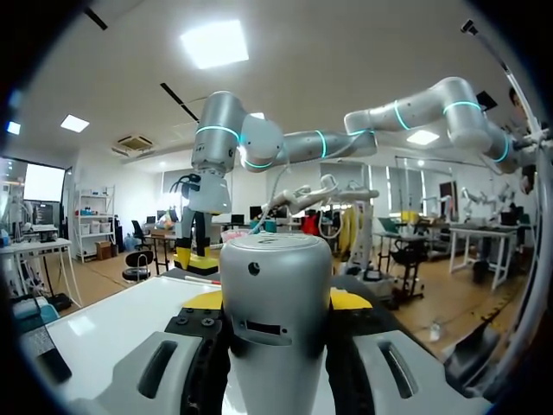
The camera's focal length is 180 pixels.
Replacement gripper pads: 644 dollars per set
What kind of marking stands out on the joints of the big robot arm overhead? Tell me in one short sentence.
Glowing cyan rings circle the arm's joints.
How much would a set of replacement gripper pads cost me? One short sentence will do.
A set of replacement gripper pads costs 644 dollars.
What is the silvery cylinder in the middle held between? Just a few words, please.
The gripper's two fingers
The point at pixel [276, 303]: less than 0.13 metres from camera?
Yes.
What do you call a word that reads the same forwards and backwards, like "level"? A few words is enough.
A palindrome
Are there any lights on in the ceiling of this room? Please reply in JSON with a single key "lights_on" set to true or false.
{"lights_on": true}
